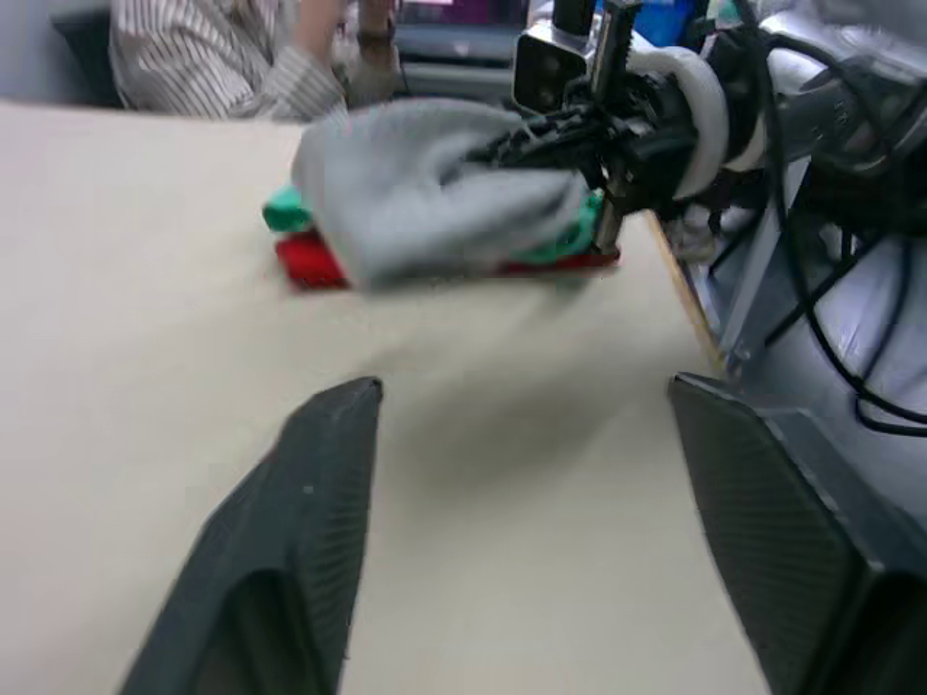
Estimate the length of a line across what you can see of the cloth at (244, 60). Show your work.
Physical size ≈ 38.5 cm
Edge pixels: (110, 60), (361, 60)
Size in pixels = 361 - 110 = 251 px
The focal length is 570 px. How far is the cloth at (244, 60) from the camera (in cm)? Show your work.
Depth = focal length · physical size / size in pixels = 570 · 38.5 / 251 = 87.4 cm
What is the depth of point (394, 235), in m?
0.203
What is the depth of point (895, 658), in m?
0.056
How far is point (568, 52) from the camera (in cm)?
29.0
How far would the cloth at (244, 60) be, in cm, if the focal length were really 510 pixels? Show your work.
Depth = focal length · physical size / size in pixels = 510 · 38.5 / 251 = 78.2 cm
